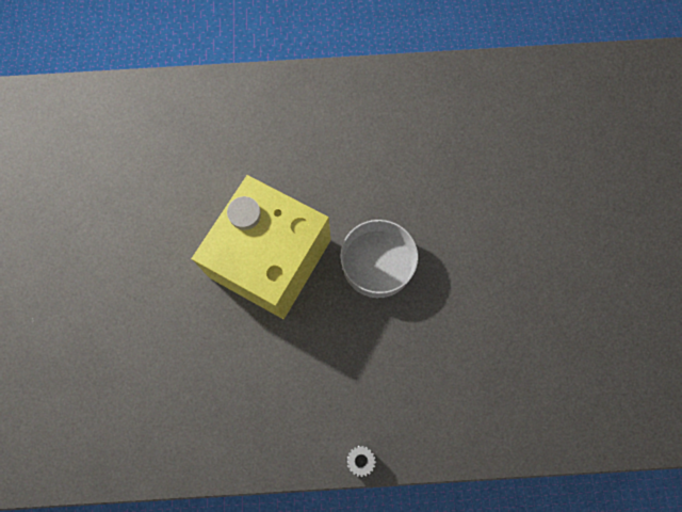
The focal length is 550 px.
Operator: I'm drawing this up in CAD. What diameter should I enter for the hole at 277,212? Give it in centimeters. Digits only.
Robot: 1
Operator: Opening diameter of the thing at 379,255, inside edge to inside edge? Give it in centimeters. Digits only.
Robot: 8
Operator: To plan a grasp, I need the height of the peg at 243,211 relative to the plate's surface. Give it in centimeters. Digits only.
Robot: 1
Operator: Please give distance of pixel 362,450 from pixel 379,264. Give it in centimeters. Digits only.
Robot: 20
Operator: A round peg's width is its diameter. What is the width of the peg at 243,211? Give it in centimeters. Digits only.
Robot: 3
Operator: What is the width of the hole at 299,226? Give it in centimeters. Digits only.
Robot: 2
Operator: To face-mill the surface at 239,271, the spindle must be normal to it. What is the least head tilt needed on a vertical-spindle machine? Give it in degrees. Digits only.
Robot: 0
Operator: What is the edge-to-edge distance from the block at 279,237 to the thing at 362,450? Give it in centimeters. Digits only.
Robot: 16
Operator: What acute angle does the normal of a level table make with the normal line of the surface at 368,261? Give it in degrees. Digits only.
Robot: 0
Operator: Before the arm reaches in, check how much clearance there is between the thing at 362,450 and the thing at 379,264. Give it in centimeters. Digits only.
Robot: 16
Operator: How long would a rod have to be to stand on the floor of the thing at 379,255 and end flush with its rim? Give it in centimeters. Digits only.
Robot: 3
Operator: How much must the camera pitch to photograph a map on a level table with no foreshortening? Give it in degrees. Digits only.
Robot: 17
